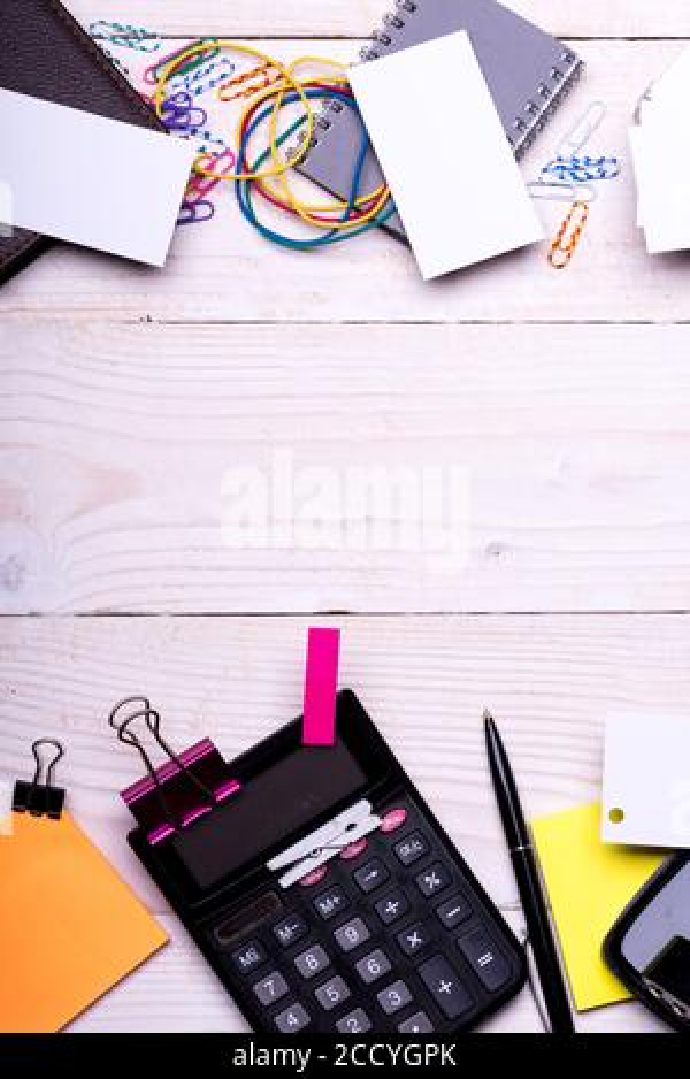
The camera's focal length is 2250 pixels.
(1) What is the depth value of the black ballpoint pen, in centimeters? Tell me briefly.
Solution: 85.2 centimeters from the camera.
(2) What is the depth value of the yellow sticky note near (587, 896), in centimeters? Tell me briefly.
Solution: Depth: 85.5 centimeters.
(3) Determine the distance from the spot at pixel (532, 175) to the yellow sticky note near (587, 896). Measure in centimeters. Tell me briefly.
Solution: Straight line: 28.5 centimeters.
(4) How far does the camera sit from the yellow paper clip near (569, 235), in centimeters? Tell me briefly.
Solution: Estimated at 89.6 centimeters.
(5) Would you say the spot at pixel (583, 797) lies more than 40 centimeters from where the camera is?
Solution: Yes
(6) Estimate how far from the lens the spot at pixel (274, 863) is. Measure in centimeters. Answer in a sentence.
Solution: The depth is 85.1 centimeters.
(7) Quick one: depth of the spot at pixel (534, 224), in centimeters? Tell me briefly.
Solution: Close to 88.8 centimeters.
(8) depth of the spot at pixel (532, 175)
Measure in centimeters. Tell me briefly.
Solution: 90.1 centimeters or so.
